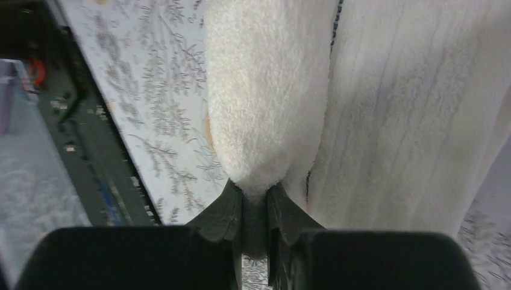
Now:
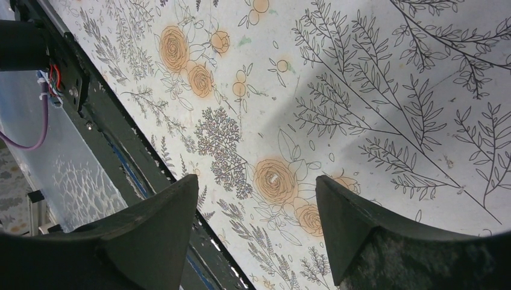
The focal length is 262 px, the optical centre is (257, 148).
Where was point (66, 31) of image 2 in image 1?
[66, 25]
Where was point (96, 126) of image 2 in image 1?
[80, 151]
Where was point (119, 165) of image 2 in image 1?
[102, 207]
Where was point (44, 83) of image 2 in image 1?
[11, 63]
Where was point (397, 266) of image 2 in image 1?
on the gripper
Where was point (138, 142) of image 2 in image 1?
[137, 196]
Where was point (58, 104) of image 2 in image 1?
[30, 99]
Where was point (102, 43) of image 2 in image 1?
[120, 68]
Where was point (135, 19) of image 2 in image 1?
[180, 68]
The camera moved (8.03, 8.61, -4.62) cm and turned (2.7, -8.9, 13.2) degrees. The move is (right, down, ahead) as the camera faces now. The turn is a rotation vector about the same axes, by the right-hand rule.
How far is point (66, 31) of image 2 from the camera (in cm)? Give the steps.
Same point in image 1: (66, 25)
Lens distortion: small
Corrected for the turn = (66, 25) rotated by (-2.7, 8.9, -13.2) degrees = (106, 88)
Shift in y = 88 - 31 = 57 px
Pixels from centre = 88 - 148 = -60 px
Depth = (focal length × move down - pixels from centre × move ahead) / shift = (262 × 8.61 - (-60) × (-4.62)) / 57 = (2255.82 - 277.2) / 57 = 1978.62 / 57 = 34.7 cm
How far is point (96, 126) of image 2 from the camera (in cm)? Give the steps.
Same point in image 1: (80, 151)
Lens distortion: small
Corrected for the turn = (80, 151) rotated by (-2.7, 8.9, -13.2) degrees = (139, 195)
Shift in y = 195 - 126 = 69 px
Pixels from centre = 195 - 148 = 47 px
Depth = (focal length × move down - pixels from centre × move ahead) / shift = (262 × 8.61 - 47 × (-4.62)) / 69 = (2255.82 - (-217.14)) / 69 = 2472.96 / 69 = 35.8 cm
